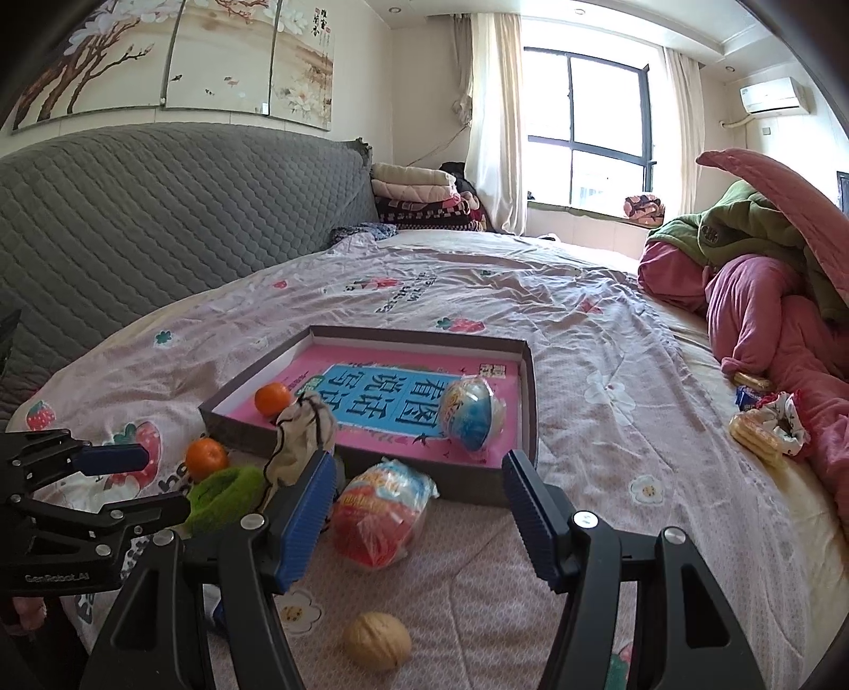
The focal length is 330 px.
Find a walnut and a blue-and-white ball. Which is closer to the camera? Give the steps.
Walnut: at (377, 640), depth ≈ 11.5 cm
Blue-and-white ball: at (470, 412), depth ≈ 23.5 cm
Depths: 11.5 < 23.5
Closer: walnut
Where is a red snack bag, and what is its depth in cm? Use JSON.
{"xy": [382, 518], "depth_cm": 15.5}
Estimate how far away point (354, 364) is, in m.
0.405
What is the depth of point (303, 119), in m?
1.300
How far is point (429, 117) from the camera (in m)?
2.226
